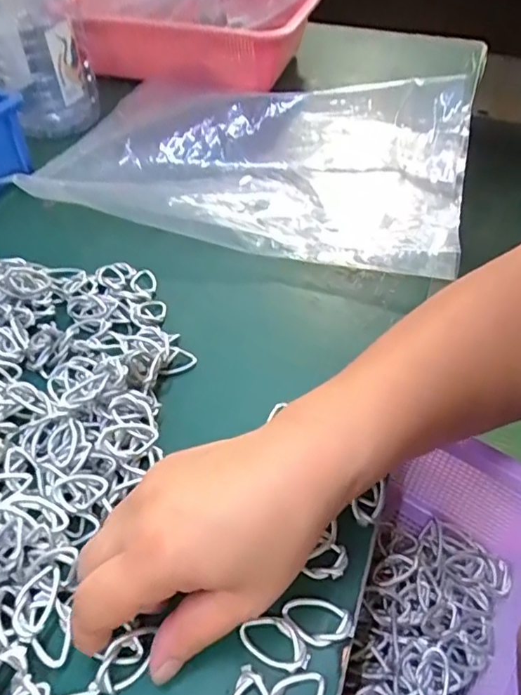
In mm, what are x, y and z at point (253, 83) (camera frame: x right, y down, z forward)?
(-7, -294, 601)

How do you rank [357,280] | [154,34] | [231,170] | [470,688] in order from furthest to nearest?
1. [154,34]
2. [231,170]
3. [357,280]
4. [470,688]

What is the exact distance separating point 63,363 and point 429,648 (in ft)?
0.904

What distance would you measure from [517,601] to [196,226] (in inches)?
13.61

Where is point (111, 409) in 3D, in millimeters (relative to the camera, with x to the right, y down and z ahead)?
(-84, 35, 304)

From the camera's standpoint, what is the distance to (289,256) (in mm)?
426

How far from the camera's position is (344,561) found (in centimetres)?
26.9

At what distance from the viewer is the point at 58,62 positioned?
52.6cm

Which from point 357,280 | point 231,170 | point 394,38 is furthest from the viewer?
point 394,38

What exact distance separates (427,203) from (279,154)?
0.158m

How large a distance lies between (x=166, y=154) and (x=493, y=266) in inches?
13.41

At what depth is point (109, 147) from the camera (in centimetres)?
53.2

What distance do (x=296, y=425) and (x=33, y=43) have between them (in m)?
0.558

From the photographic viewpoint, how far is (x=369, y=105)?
0.540m

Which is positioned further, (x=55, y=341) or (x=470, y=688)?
(x=55, y=341)

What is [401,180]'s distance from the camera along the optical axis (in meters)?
0.511

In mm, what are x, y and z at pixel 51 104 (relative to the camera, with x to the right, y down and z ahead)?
(-218, -253, 561)

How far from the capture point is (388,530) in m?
0.372

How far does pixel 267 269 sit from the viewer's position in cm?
42.2

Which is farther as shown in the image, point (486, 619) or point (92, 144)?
point (92, 144)

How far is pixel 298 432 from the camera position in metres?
0.238

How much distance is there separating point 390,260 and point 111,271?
0.217 meters
